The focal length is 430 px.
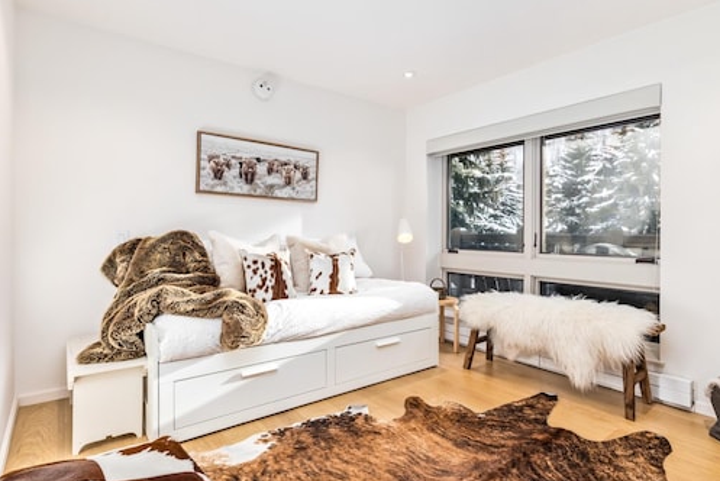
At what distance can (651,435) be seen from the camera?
2322mm

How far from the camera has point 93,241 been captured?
2896 millimetres

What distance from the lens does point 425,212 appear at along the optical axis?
176 inches

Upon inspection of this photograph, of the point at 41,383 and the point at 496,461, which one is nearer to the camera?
the point at 496,461

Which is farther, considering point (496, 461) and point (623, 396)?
point (623, 396)

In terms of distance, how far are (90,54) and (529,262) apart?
363cm

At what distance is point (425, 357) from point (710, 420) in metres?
1.80

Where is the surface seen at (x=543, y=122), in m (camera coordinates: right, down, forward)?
(1.47, -0.94, 3.40)

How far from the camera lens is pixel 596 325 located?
260 centimetres

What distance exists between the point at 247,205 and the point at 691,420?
3359mm

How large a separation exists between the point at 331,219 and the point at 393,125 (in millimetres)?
1327

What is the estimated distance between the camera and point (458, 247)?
441 cm

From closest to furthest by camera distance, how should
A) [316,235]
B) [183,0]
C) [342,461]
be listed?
[342,461] → [183,0] → [316,235]

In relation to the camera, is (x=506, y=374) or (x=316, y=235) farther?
(x=316, y=235)

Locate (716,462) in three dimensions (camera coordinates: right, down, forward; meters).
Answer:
(1.71, 1.07, 2.04)

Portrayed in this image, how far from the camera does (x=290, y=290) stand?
2.95 metres

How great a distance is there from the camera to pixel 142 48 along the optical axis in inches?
121

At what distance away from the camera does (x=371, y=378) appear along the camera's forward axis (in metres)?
3.07

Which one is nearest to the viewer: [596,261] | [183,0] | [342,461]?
[342,461]

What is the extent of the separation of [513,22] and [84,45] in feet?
9.20

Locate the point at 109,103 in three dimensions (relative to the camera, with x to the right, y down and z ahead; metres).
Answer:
(-1.70, -0.93, 2.94)

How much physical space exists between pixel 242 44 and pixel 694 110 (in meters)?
3.02

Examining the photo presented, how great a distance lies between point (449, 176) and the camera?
14.9 ft
